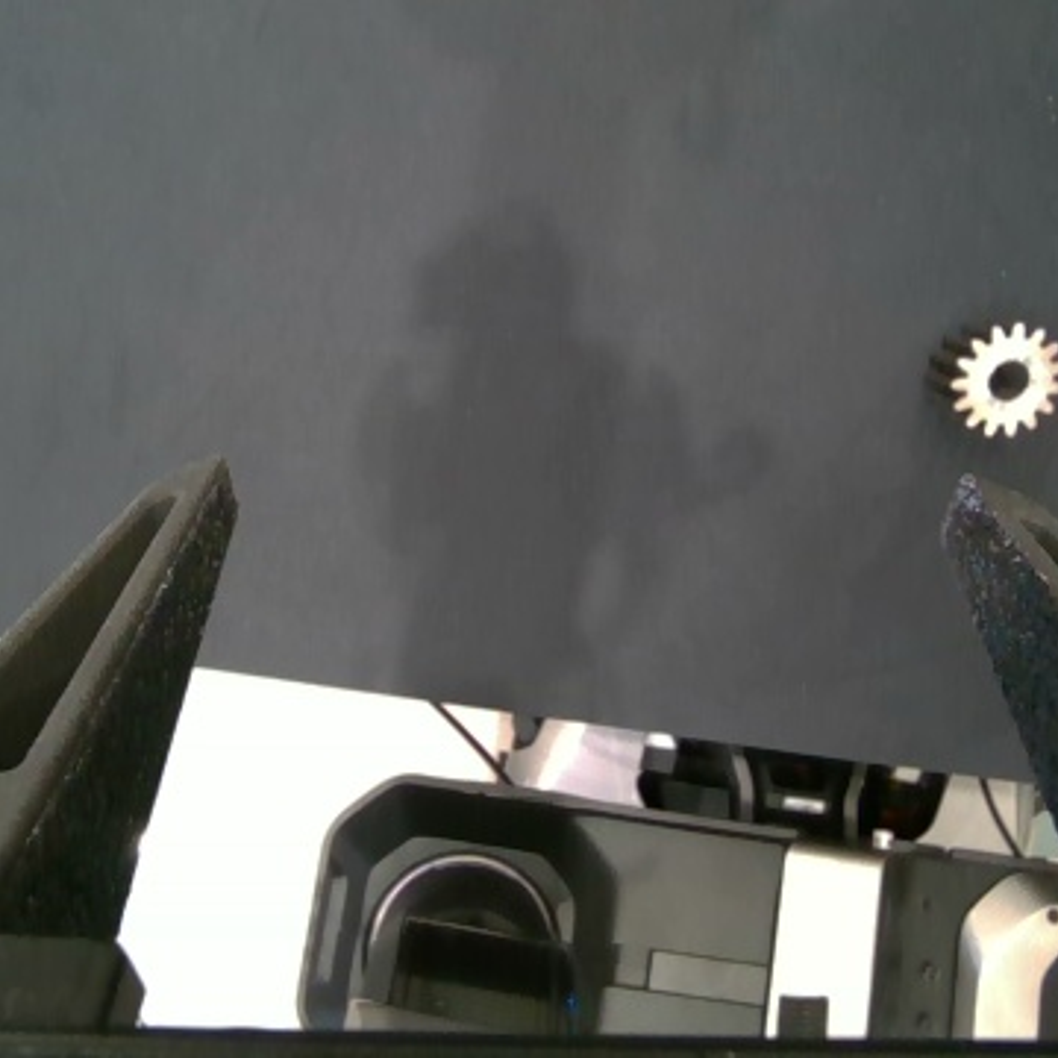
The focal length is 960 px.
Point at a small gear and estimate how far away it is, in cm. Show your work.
Position in the image: (997, 368)
Edges: (985, 334), (1016, 428)
Size in the image = √((1016 - 985)² + (428 - 334)²) = 99 px
Actual size ≈ 3.8 cm
Distance = focal length · actual size / size in the image = 960 · 3.8 / 99 = 36.8 cm
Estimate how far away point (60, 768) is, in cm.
7.7
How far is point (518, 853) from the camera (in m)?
0.462
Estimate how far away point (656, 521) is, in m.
0.395
